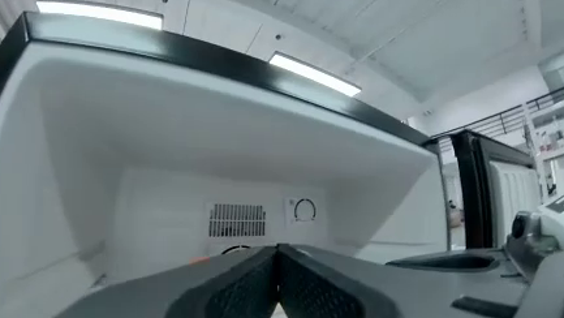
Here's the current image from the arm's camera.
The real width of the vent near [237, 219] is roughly 5.1cm.
